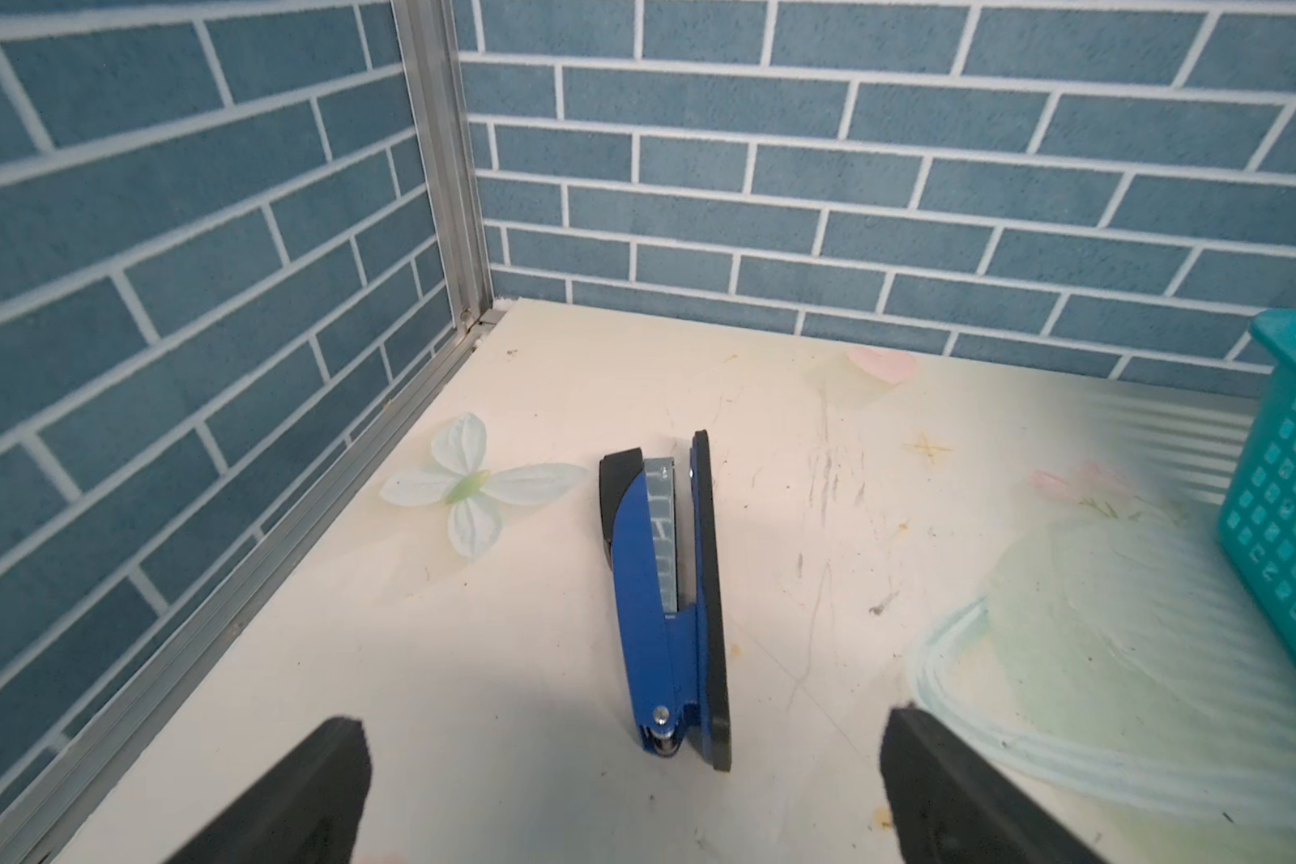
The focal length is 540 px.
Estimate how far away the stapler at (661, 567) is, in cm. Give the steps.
Actual size ≈ 13.3 cm
Opposite edges: (653, 458), (675, 751)
Size in pixels = sqrt((675 - 653)^2 + (751 - 458)^2) = 294 px
Depth = focal length * actual size / size in pixels = 540 * 13.3 / 294 = 24.4 cm
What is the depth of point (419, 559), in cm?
28.5
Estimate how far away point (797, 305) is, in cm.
47.7
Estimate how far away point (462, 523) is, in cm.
30.3
